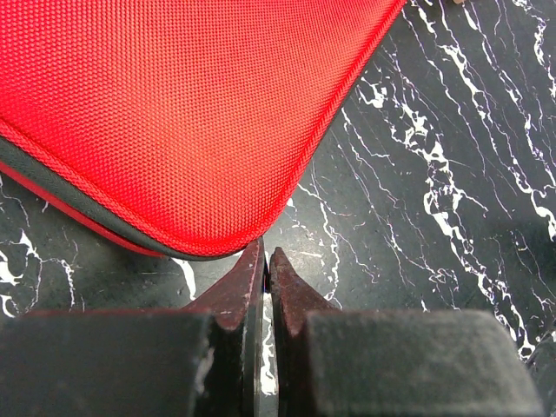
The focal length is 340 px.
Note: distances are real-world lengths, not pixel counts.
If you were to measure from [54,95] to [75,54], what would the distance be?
0.055 feet

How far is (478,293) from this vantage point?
13.27 inches

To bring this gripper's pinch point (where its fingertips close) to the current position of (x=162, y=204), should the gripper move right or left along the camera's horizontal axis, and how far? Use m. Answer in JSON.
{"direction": "left", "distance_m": 0.039}

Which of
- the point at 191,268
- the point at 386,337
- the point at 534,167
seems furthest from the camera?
the point at 534,167

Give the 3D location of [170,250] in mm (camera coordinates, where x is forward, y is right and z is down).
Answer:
(132, -39, 15)

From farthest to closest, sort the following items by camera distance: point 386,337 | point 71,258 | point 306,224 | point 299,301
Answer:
point 306,224, point 71,258, point 299,301, point 386,337

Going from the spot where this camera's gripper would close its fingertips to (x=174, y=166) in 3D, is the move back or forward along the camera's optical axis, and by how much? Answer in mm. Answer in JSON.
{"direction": "back", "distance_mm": 21}

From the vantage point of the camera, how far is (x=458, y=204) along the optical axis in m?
0.34

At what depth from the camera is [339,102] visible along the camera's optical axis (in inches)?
6.39

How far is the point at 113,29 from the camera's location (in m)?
0.12

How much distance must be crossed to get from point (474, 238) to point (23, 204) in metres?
0.38

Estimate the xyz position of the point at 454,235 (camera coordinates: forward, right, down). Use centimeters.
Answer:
(33.2, 17.9, 2.4)

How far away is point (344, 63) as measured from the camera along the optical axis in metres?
0.16

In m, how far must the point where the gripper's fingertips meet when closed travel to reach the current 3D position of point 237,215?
0.02

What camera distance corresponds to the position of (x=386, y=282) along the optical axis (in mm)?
293

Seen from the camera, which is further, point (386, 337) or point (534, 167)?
point (534, 167)

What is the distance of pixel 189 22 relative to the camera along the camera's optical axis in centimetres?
13.6

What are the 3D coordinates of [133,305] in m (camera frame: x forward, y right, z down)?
(0.213, -0.087, 0.059)

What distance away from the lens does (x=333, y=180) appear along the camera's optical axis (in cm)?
28.3

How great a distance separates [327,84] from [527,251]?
0.35 meters

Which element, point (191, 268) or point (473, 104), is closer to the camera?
point (191, 268)

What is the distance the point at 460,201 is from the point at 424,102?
106mm

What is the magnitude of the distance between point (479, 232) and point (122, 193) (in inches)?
13.79

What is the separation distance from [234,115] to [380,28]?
0.10 metres

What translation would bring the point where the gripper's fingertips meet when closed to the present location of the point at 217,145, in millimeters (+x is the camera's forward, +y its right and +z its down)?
(-14, -20, -45)

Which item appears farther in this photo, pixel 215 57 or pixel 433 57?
pixel 433 57

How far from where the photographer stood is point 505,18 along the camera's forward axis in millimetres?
407
